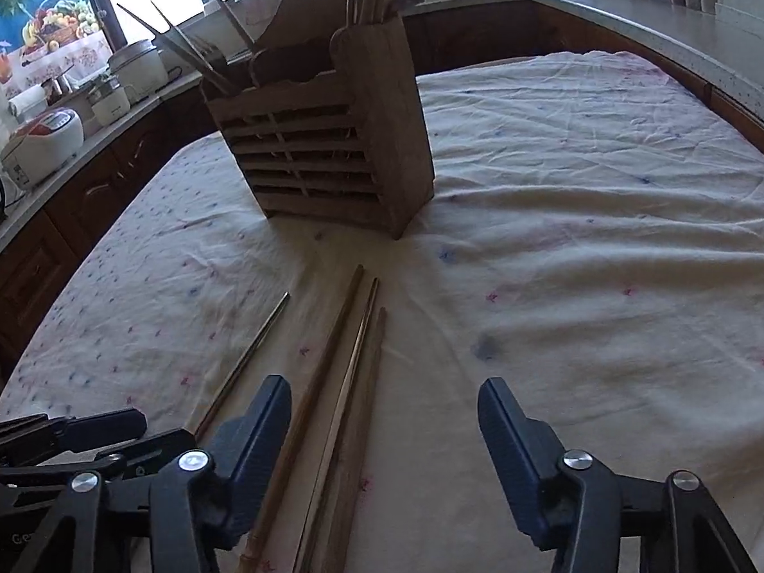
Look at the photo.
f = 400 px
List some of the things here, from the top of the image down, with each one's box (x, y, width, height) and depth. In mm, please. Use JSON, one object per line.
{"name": "wooden utensil holder", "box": [209, 17, 225, 221], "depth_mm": 225}
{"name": "white rice cooker", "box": [108, 39, 60, 65], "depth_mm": 1409}

